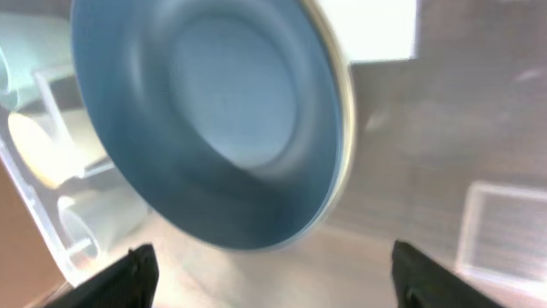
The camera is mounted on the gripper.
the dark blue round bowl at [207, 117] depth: 9.6 inches
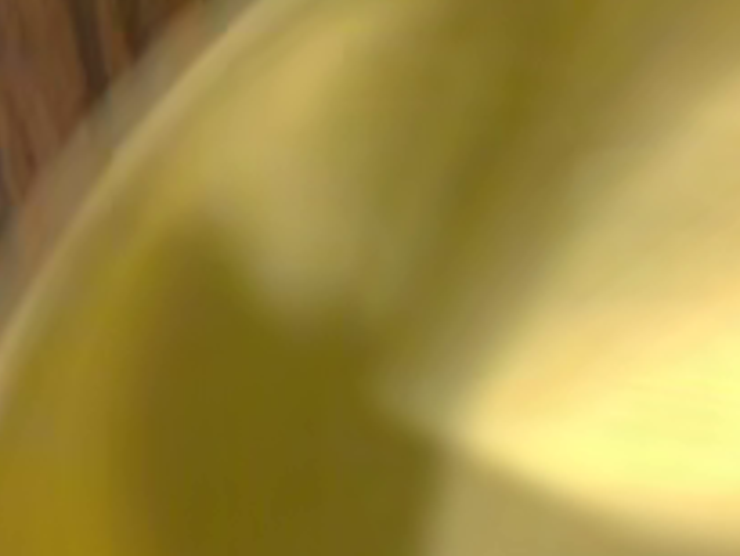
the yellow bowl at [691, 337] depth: 4.5 inches
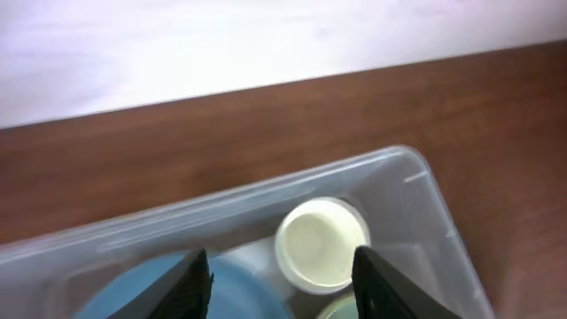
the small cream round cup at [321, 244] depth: 9.5 inches
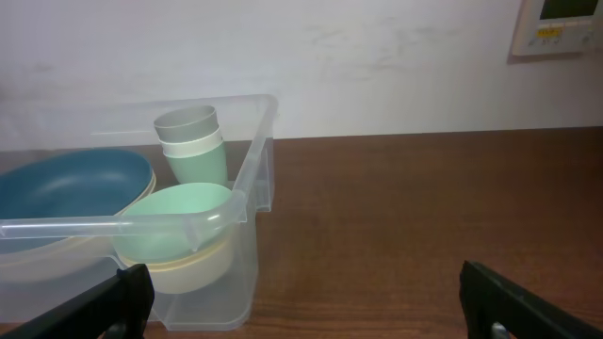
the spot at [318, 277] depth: 12.2 inches
